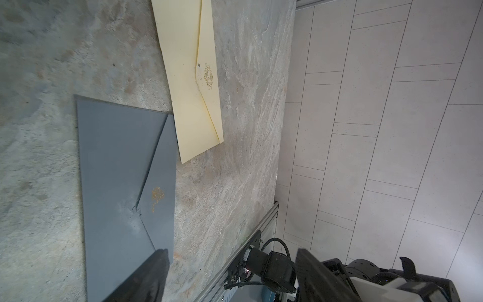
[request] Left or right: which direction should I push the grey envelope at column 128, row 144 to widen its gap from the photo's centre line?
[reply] left
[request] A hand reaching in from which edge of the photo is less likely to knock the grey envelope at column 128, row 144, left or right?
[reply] right
